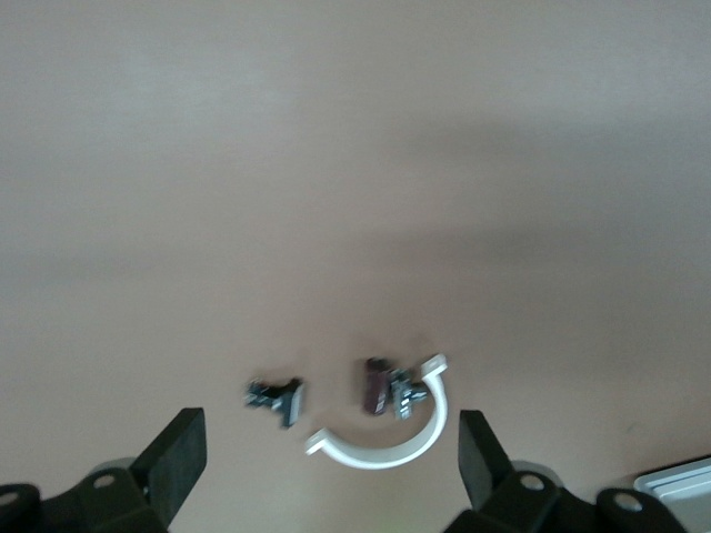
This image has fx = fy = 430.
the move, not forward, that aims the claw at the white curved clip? Roughly 0.3 cm right and 19.5 cm down.
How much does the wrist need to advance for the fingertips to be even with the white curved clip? Looks like 34.6 cm.
